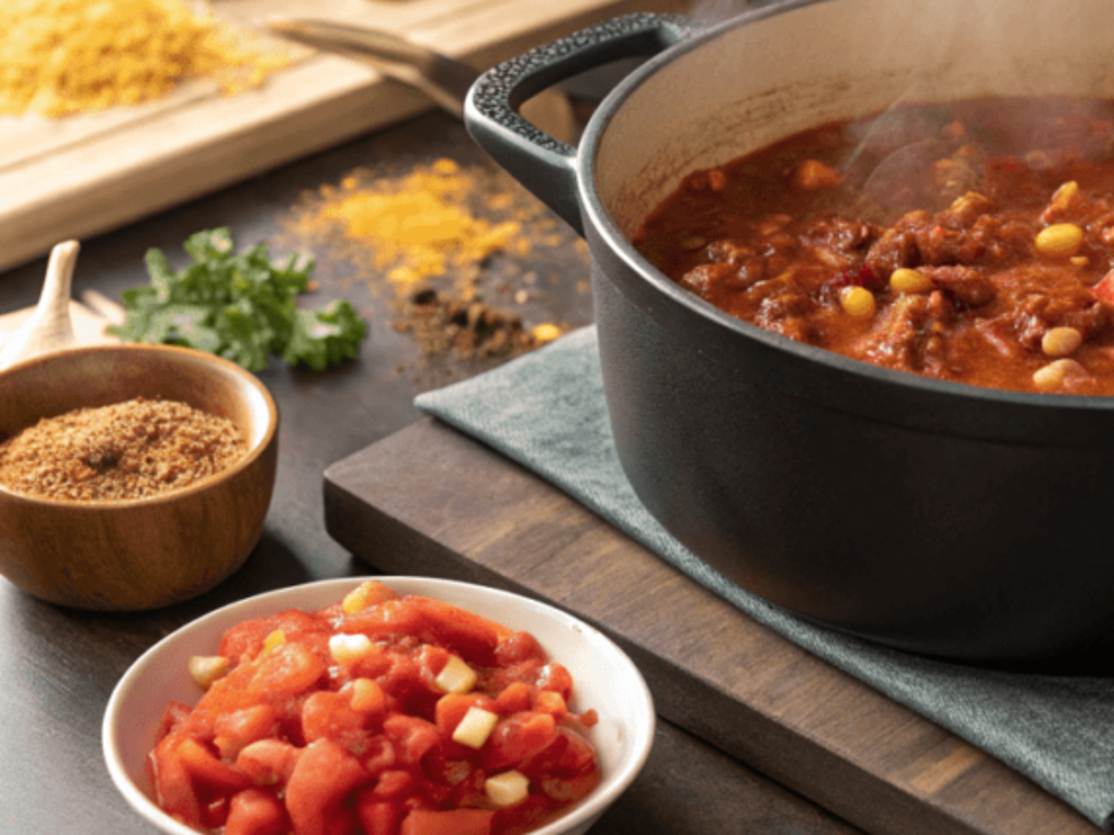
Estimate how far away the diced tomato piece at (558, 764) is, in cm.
141.7
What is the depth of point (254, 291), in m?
1.611
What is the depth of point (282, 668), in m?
1.414
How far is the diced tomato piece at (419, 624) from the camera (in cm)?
144.3
